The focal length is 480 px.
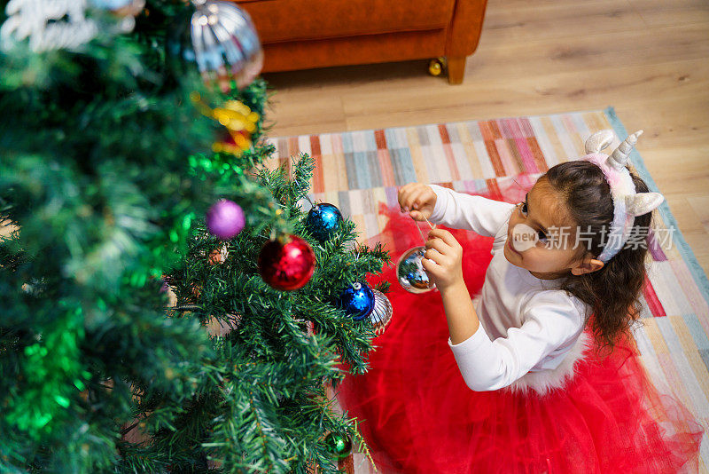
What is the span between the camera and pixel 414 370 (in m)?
1.03

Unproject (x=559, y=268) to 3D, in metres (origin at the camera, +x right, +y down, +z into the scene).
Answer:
(0.37, 0.06, 0.86)

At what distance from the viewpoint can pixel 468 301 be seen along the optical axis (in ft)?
2.69

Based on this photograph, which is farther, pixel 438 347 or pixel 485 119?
pixel 485 119

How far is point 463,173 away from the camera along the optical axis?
1612mm

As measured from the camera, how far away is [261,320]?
2.15 feet

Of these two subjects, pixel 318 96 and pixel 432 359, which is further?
pixel 318 96

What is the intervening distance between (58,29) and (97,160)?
86 mm

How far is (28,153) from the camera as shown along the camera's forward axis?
1.06ft

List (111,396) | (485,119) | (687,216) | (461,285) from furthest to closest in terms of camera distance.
(485,119) > (687,216) > (461,285) > (111,396)

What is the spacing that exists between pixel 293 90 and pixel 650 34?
5.01 ft

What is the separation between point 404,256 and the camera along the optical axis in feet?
3.11

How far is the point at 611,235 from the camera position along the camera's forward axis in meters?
0.80

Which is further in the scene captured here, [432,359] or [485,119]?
[485,119]

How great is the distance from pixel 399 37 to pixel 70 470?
5.30 ft

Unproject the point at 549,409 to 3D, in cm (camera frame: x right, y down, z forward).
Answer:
(38, 34, 94)

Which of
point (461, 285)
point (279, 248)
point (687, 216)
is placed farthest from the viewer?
point (687, 216)

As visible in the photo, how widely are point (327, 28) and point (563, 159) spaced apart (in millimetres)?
905

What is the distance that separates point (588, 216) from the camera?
794mm

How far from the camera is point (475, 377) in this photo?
0.80 m

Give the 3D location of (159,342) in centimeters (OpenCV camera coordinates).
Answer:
(-17, 9, 41)

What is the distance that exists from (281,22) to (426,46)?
1.72 feet

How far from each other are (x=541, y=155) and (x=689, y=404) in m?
0.85
